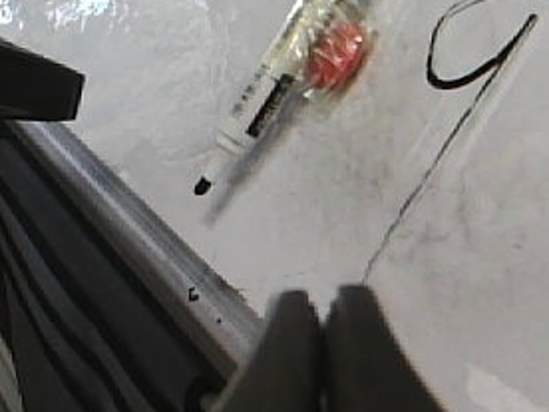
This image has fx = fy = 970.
1. Which is the closer of the two, the point at x=496, y=14 or the point at x=96, y=8? Answer in a sentence.
The closer one is the point at x=496, y=14.
2. Is the point at x=108, y=194 at a shallower depth than the point at x=245, y=118? (Y/N)
N.
3. Give the depth of the point at x=339, y=18 relative to the camera. Report lengths in centimeters. Tell me briefly.
Estimated at 37.3 cm.
